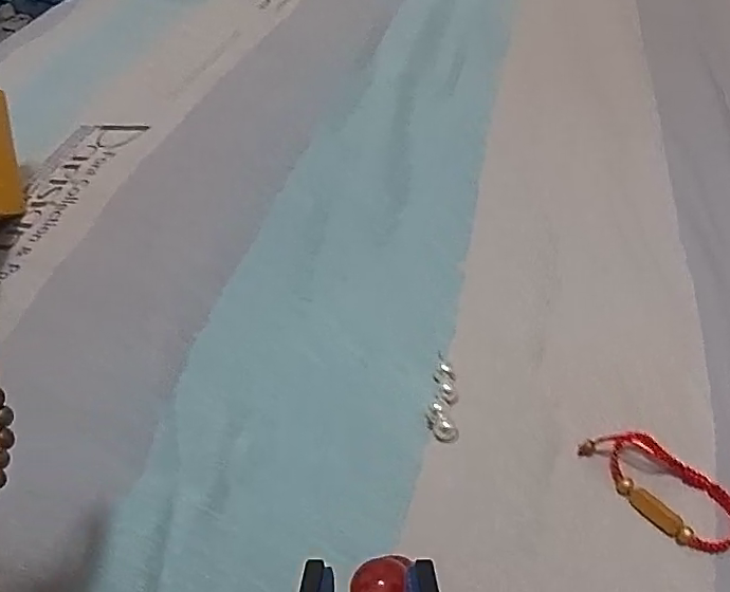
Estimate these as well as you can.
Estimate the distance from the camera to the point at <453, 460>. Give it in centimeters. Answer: 30.5 cm
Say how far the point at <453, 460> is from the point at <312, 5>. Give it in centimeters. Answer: 68.1 cm
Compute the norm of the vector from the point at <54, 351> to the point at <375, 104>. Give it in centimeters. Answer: 34.9 cm
